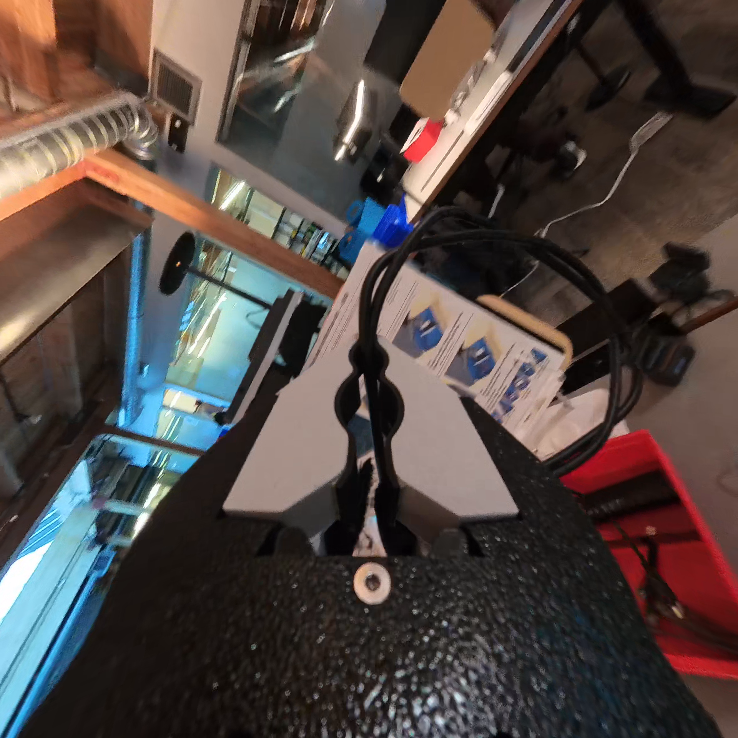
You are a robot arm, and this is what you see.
Depth of pixel (x=141, y=27) from the viewer? Reply in plain English.
Answer: The camera's distance to pixel (x=141, y=27) comes out to 103.3in.
i need the depth for pixel (x=725, y=655)
Reply in plain English.
Answer: Pixel (x=725, y=655) has a depth from the camera of 15.9in.
Tell me how far into the scene pixel (x=521, y=519) sits, measured from the camera. Reply in plain English.
Answer: The camera sees pixel (x=521, y=519) at a depth of 2.5in.
Please report the distance between the lens and pixel (x=6, y=602). Reply in plain English.
Answer: The distance between the lens and pixel (x=6, y=602) is 164.0in.
Depth of pixel (x=397, y=356) from the viewer? Reply in plain English.
Answer: The depth at pixel (x=397, y=356) is 4.6in.
